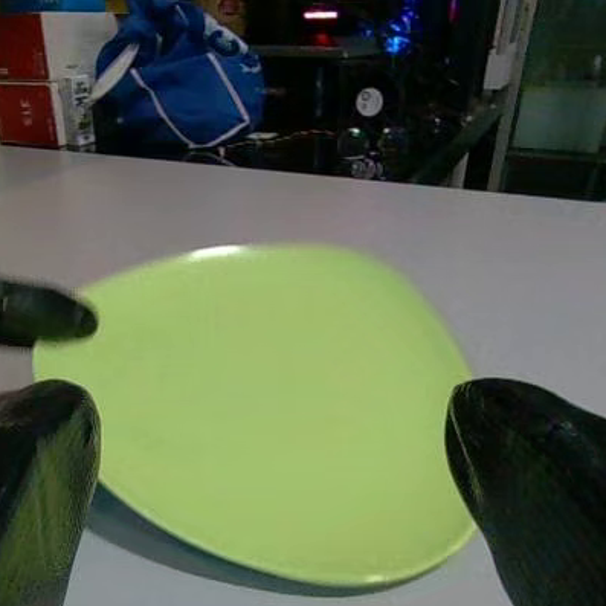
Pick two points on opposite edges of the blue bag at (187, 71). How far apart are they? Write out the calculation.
Actual size ≈ 27.6 cm
Opposite edges: (96, 66), (261, 76)
Size in pixels = √((261 − 96)² + (76 − 66)²) = 165 px
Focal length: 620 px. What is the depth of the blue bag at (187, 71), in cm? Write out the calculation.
Depth = focal length × actual size / size in pixels = 620 × 27.6 / 165 = 103.7 cm
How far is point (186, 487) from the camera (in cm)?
25.5
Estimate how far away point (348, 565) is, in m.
0.225
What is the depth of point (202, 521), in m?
0.242
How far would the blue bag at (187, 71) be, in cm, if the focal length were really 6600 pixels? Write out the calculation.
Depth = focal length × actual size / size in pixels = 6600 × 27.6 / 165 = 1104.0 cm
